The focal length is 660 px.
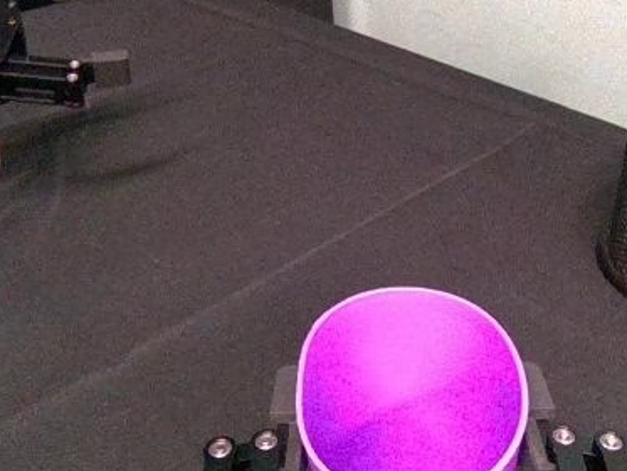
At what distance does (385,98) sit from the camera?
0.492 metres

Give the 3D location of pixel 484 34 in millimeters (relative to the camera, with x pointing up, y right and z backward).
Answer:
(264, 225, -839)

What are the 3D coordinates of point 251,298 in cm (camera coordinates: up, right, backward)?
(-3.0, -2.9, -32.4)

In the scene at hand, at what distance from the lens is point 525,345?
28.3 cm

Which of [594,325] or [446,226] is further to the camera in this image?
[446,226]

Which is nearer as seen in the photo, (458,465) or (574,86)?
(458,465)

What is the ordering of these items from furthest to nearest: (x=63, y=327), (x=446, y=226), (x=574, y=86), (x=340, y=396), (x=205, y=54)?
(x=574, y=86) > (x=205, y=54) > (x=446, y=226) > (x=63, y=327) > (x=340, y=396)

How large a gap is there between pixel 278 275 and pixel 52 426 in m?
0.119

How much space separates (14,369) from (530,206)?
0.881 ft

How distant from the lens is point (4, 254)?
1.212 ft

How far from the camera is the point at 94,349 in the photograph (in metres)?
0.305

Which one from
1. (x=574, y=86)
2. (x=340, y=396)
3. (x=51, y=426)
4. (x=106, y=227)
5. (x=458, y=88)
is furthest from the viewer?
(x=574, y=86)

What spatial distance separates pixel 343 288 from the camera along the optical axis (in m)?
0.324

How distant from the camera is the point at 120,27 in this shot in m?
0.674

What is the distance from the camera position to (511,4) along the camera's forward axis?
0.783 meters

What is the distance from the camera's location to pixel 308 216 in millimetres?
376

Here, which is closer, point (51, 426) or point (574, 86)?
point (51, 426)

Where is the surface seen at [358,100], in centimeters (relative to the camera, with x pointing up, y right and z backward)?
(10.2, 3.4, -49.3)

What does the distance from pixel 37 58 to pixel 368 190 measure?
0.193 m

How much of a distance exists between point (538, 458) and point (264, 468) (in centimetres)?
5.7

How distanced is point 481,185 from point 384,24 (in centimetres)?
68.9

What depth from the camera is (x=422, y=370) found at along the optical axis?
171 millimetres

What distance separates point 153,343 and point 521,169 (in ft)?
0.771
